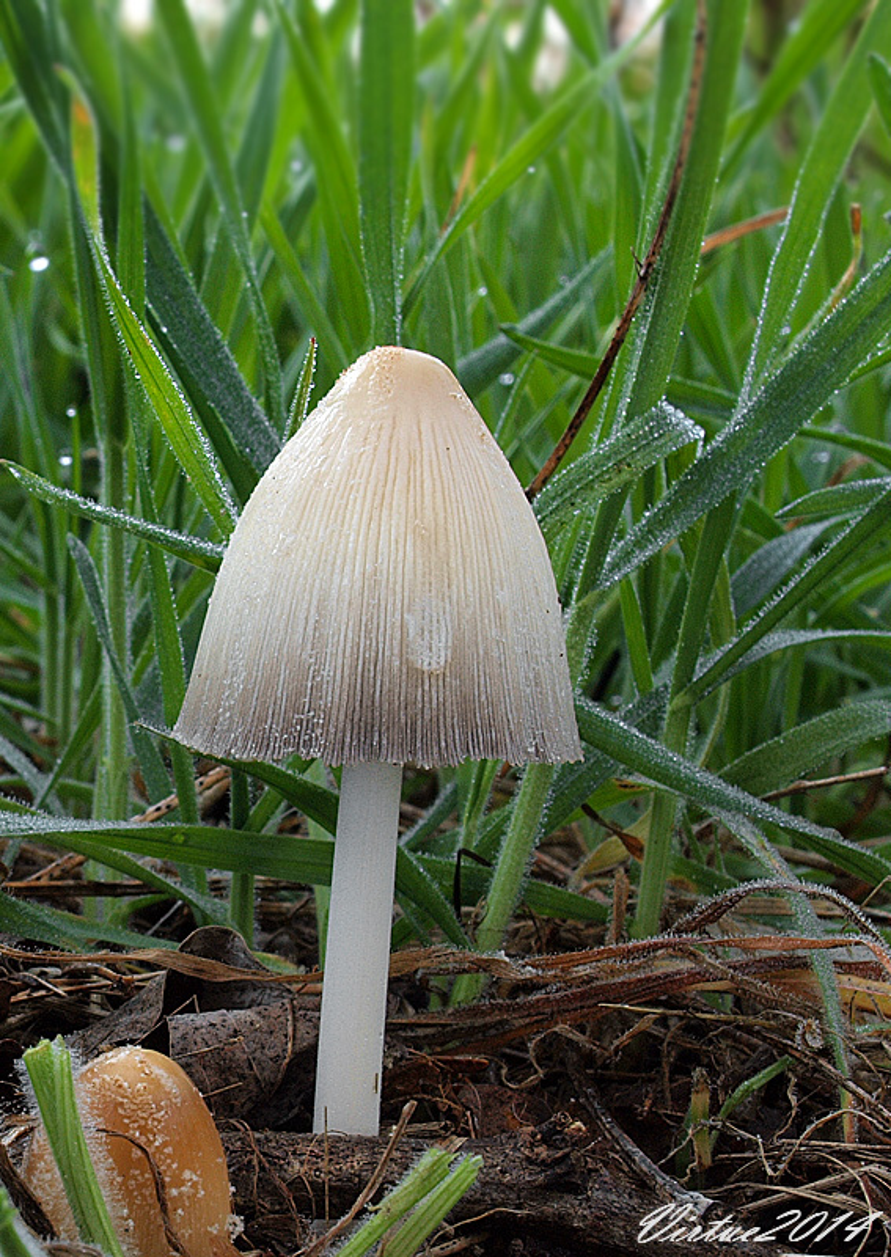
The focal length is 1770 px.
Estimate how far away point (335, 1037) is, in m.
0.143
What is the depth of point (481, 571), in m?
0.135
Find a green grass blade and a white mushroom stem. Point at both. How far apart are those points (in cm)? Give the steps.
Green grass blade: at (167, 404), depth ≈ 14.9 cm
White mushroom stem: at (359, 949), depth ≈ 14.3 cm
Offset in the image plane ≈ 4.8 cm
Depth offset = 14.9 − 14.3 = 0.6 cm
Straight-line distance = √(offset in the image plane² + depth offset²) = √(4.8² + 0.6²) = 4.8 cm
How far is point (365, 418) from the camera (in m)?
0.138
